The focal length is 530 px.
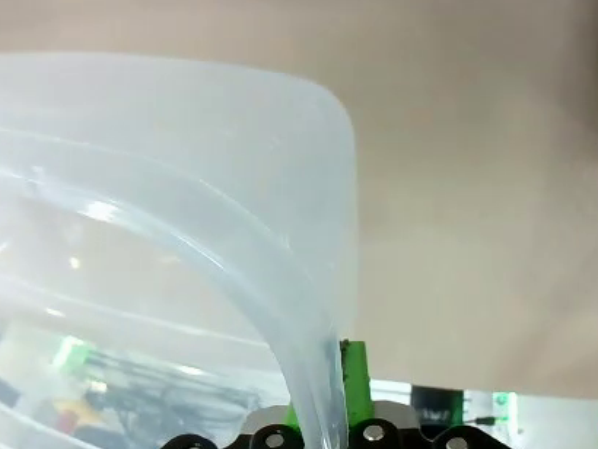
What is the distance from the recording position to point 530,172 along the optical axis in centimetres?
35.6

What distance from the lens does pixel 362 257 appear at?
437 mm

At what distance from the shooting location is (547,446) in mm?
549

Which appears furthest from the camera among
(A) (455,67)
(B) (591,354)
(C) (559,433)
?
(C) (559,433)

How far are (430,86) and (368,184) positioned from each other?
0.300 ft

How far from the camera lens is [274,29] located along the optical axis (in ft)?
1.122

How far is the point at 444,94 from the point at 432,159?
2.02 inches

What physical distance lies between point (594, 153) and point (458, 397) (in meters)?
0.440

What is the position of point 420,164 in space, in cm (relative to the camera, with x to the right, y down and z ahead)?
(8.7, -4.4, 37.5)

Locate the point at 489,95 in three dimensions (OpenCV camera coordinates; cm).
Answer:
(12.6, -8.7, 33.2)

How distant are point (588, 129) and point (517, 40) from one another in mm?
82

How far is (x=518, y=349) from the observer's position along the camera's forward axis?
18.03 inches

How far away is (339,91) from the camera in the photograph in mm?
357

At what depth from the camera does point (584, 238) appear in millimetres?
375

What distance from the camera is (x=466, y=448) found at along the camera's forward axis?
0.323 ft

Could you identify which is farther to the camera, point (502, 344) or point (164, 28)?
point (502, 344)

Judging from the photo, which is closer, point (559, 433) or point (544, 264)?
point (544, 264)

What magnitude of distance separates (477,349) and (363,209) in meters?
0.183

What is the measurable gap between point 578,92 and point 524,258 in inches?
5.71

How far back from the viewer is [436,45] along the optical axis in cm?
32.2

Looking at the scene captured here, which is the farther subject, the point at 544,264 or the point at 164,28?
the point at 544,264

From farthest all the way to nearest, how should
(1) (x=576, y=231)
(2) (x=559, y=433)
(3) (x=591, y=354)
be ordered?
(2) (x=559, y=433) → (3) (x=591, y=354) → (1) (x=576, y=231)

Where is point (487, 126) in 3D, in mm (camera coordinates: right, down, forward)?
(129, -69, 346)
